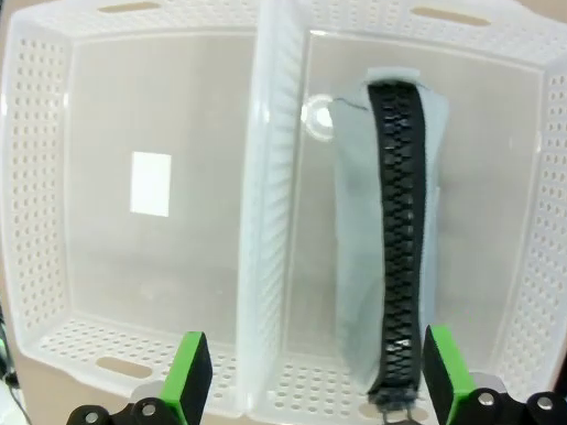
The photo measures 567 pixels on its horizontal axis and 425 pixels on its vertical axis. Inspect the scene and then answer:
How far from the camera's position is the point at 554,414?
0.265 ft

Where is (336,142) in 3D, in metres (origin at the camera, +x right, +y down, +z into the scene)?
(0.036, -0.048, 0.270)

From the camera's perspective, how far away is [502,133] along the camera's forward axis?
265 mm

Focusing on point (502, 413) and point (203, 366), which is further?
point (203, 366)

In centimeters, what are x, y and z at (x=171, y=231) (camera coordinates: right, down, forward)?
(-9.3, 1.5, 32.1)

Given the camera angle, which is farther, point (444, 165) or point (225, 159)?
point (225, 159)

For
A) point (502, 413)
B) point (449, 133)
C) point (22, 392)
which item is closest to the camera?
point (502, 413)

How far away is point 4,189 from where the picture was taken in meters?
0.26

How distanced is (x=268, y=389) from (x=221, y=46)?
26.2 cm

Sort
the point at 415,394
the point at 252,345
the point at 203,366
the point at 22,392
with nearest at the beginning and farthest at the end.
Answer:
1. the point at 203,366
2. the point at 415,394
3. the point at 252,345
4. the point at 22,392

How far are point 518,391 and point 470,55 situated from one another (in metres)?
0.26

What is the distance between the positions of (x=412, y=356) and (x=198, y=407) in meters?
0.13

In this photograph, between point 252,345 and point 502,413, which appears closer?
point 502,413

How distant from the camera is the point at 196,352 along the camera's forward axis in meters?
0.14

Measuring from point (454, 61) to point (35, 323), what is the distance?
16.16 inches

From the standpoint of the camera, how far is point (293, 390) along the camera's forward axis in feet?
0.92

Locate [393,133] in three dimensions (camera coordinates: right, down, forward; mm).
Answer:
(56, -41, 197)

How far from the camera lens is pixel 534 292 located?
24.6 centimetres

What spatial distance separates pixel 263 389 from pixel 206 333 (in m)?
0.08

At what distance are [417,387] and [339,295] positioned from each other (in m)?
0.09

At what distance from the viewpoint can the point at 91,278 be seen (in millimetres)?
343

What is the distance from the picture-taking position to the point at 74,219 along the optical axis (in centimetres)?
33.6

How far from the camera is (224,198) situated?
0.31 meters
